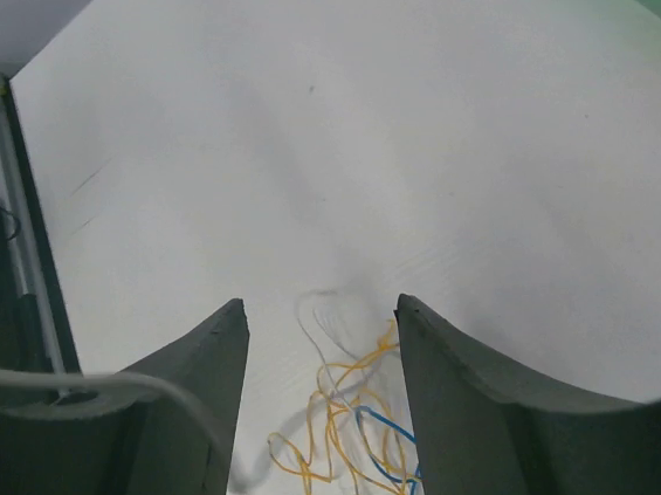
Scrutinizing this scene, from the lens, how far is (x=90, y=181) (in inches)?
16.14

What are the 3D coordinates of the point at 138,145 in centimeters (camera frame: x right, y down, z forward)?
(-16.8, -8.9, 39.7)

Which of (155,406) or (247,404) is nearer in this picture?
(155,406)

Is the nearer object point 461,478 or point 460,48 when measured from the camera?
point 461,478

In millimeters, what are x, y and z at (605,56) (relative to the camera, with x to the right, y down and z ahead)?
(156, -108, 260)

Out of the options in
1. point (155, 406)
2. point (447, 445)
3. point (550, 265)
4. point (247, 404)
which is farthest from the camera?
point (247, 404)

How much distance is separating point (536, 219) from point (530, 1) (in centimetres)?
14.4

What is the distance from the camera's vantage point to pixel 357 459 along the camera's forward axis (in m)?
0.25

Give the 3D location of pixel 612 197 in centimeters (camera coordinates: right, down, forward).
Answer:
(14.8, -2.6, 23.9)

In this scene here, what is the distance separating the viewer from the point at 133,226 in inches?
14.67

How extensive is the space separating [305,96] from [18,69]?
46.5cm

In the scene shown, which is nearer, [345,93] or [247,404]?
[247,404]

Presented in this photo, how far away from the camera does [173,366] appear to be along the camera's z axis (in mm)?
90

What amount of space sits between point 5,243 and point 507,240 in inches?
17.24

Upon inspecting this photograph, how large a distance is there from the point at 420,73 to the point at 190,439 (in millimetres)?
280

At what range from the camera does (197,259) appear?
0.34 metres

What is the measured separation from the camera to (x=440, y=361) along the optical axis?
98 millimetres

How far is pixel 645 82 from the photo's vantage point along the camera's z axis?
0.25 meters

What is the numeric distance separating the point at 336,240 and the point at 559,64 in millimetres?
169

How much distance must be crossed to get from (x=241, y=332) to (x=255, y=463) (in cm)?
17.3

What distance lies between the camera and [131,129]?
406mm

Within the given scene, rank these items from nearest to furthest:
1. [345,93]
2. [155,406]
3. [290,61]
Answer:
1. [155,406]
2. [345,93]
3. [290,61]

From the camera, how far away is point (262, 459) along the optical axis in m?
0.28
